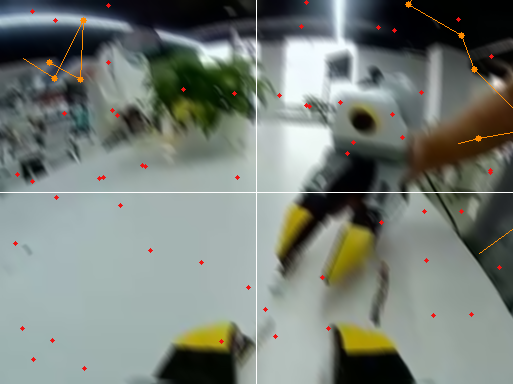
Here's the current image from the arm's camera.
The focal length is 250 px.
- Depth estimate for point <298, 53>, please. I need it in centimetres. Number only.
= 465.6
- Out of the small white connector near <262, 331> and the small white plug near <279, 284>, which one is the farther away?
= small white plug
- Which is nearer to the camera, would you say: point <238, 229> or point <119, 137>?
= point <238, 229>
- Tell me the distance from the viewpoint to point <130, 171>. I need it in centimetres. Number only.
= 59.7
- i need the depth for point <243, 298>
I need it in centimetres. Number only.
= 19.2
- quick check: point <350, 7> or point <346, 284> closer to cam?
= point <346, 284>
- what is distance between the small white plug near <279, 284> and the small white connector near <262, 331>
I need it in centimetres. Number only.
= 5.3
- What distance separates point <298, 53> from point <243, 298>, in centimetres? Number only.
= 546.6
